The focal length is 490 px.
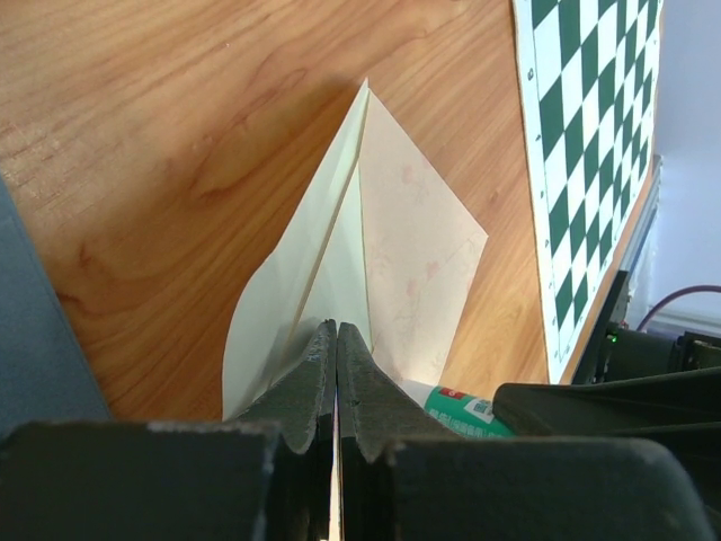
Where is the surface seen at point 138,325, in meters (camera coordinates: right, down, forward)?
(-0.048, 0.012, 0.102)

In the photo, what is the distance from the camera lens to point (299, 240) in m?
0.136

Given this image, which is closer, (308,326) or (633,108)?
(308,326)

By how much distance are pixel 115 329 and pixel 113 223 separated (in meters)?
0.022

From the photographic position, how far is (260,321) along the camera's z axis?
130mm

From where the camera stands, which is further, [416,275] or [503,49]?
[503,49]

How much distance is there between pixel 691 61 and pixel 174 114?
664 mm

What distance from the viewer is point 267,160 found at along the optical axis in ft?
0.405

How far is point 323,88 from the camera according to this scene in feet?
0.444

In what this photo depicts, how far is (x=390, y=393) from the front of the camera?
92mm

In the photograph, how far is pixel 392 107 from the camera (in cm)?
16.2

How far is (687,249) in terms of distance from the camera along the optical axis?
2.397ft

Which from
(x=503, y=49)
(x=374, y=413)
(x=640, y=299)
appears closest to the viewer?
(x=374, y=413)

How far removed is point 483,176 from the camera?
0.747 feet

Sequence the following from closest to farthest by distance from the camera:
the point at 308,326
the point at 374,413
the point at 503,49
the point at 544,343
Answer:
the point at 374,413 < the point at 308,326 < the point at 503,49 < the point at 544,343

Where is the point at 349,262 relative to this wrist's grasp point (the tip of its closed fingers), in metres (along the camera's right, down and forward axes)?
(0.004, -0.022, 0.006)

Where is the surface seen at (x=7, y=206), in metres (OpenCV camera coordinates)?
(-0.059, -0.011, 0.079)

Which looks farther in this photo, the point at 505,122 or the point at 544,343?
the point at 544,343

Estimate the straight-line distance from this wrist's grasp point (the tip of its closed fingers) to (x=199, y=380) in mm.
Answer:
46

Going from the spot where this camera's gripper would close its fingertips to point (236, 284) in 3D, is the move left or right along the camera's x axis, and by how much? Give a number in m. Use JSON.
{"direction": "left", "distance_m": 0.024}

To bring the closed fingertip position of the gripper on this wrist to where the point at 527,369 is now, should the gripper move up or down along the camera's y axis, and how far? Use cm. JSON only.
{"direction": "down", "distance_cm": 4.8}

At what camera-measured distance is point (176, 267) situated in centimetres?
10.8

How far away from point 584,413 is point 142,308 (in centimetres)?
13.0

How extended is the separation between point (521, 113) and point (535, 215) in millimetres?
67

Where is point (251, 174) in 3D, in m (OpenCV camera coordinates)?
(-0.027, -0.024, 0.120)

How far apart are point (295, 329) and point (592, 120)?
0.993 feet

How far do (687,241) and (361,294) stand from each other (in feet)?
2.411
